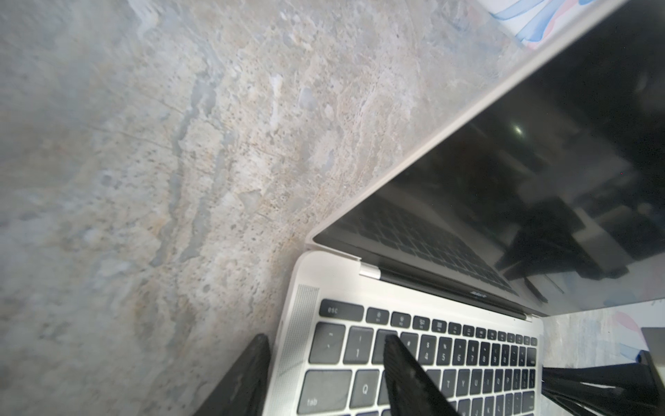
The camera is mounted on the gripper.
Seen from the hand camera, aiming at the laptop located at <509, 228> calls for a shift up.
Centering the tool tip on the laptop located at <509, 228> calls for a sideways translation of 0.07 m to the right.
